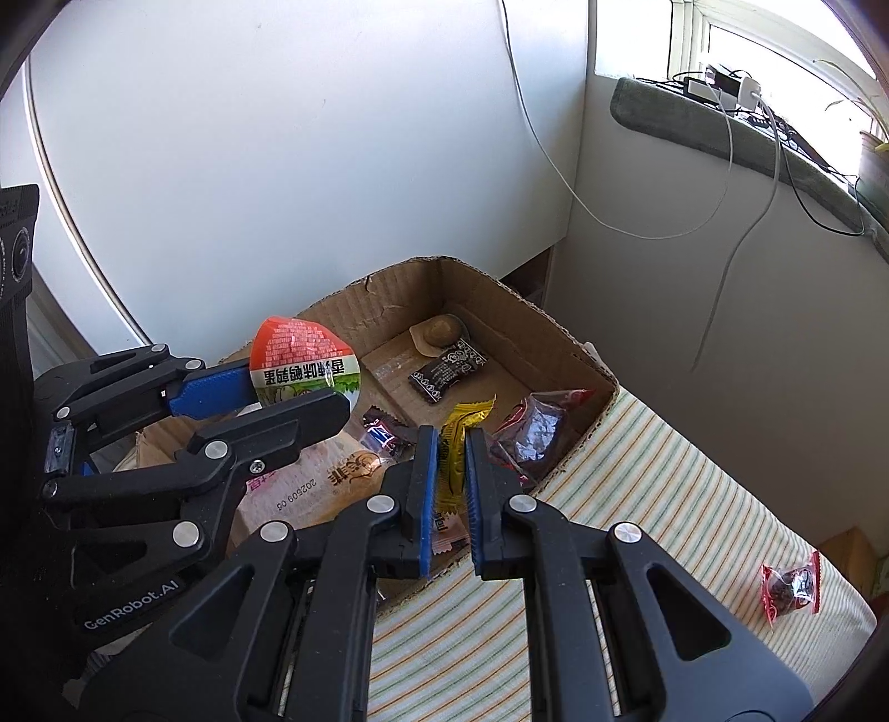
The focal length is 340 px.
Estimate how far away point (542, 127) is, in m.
0.375
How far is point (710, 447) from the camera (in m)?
0.500
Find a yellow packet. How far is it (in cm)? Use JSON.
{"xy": [457, 439], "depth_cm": 11.5}
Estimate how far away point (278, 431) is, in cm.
9.2
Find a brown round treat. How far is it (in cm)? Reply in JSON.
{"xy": [439, 332], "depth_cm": 25.1}
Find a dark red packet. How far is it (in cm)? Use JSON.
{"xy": [537, 431], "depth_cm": 16.7}
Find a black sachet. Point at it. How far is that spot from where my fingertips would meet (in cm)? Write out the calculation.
Where the fingertips would meet: pixel (448, 445), depth ~ 12.9 cm
Black sachet: pixel (449, 371), depth ~ 23.1 cm
Ahead = object depth - fingertip depth = 23.1 - 12.9 = 10.2 cm
Right of the fingertips ~ 0.2 cm
Down from the fingertips ~ -2.3 cm
Straight-line distance = sqrt(ahead**2 + right**2 + down**2) = sqrt(10.2**2 + 0.2**2 + (-2.3)**2) = 10.5 cm
